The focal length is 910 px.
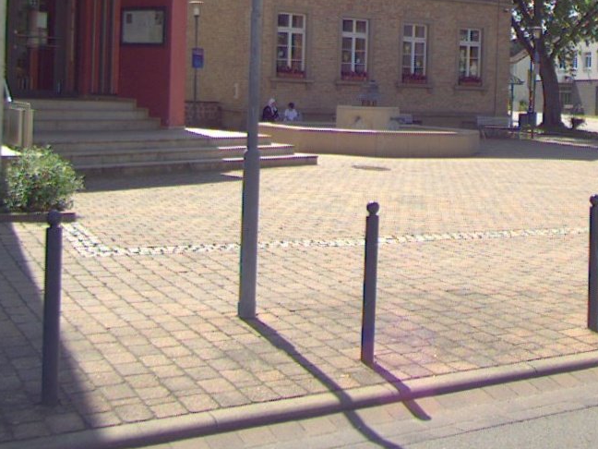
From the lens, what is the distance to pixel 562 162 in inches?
768

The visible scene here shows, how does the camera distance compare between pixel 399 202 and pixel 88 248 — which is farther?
pixel 399 202

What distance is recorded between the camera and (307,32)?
30.6 m

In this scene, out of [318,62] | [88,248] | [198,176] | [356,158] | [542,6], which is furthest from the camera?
[542,6]

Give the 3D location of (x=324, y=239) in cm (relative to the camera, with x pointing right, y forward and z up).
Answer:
(26, 915, -14)

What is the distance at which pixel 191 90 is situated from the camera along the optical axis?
3362cm

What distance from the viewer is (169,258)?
7928 millimetres

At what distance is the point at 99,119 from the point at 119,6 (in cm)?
250

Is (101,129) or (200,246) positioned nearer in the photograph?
(200,246)

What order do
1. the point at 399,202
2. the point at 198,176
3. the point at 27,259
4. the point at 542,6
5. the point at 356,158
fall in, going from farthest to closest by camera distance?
the point at 542,6 → the point at 356,158 → the point at 198,176 → the point at 399,202 → the point at 27,259

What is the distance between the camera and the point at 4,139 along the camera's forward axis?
12.3 meters

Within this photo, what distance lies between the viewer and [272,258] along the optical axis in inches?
316

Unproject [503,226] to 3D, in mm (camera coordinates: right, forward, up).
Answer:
(2349, 10317, -30)

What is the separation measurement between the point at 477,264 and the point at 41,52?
577 inches

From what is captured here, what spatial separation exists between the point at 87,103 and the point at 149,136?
2.81 metres

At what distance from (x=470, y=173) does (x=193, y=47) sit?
1506cm

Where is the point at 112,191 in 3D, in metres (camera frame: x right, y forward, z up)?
(-2.35, 11.85, 0.43)

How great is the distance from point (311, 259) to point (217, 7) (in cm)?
2447

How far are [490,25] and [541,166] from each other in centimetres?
1704

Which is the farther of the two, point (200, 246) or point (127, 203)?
point (127, 203)

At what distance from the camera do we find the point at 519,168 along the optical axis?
17770 millimetres

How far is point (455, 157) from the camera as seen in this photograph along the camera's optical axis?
770 inches

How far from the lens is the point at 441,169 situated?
54.7 feet
